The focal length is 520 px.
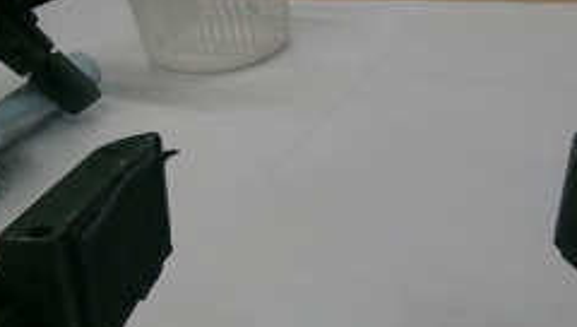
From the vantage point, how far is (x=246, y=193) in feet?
0.861

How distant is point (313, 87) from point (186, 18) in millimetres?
106

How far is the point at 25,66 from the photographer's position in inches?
12.96

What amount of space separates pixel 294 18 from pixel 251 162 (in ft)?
0.781

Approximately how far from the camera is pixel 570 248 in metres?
0.094

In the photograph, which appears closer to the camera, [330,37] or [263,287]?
[263,287]

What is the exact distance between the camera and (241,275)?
0.215 metres

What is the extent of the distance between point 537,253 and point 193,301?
0.134m

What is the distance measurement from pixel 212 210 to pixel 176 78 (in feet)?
0.585

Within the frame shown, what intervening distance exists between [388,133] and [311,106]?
0.061 metres

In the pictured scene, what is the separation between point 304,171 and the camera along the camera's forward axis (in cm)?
26.9

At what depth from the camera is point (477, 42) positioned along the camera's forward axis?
1.210 feet

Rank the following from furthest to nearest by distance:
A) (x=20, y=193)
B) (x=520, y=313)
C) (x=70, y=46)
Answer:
(x=70, y=46) → (x=20, y=193) → (x=520, y=313)

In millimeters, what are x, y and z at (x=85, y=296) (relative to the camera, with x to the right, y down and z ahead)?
(-26, 17, 70)

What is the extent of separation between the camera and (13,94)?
347 mm

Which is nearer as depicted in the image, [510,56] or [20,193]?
[20,193]

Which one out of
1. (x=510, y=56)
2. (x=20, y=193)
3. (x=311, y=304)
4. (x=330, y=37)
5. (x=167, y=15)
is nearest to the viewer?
(x=311, y=304)

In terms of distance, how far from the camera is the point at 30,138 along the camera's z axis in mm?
357

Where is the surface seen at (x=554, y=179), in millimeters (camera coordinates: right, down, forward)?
(120, 7, 229)

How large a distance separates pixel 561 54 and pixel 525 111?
0.268 feet

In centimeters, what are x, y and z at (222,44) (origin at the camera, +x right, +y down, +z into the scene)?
(-4.7, -8.7, 38.2)

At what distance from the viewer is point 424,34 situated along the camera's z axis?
1.301 ft

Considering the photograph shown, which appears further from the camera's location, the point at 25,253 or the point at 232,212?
the point at 232,212
